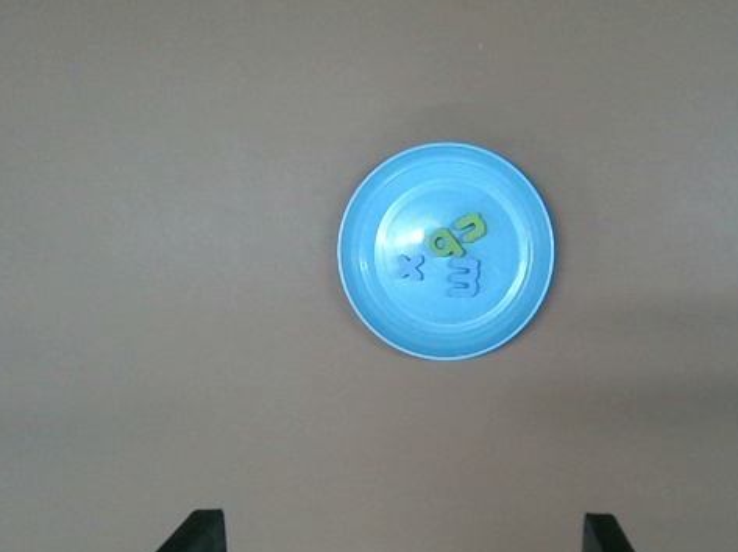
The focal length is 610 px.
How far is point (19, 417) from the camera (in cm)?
61.4
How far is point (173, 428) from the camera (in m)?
0.608
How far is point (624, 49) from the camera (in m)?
0.551
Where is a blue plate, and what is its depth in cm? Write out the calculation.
Pixel: (445, 248)
Endpoints: (337, 251), (553, 251)
Size in pixels = 553 − 337 = 216 px
True size ≈ 19.9 cm
Depth = focal length × true size ÷ size in pixels = 610 × 19.9 ÷ 216 = 56.2 cm
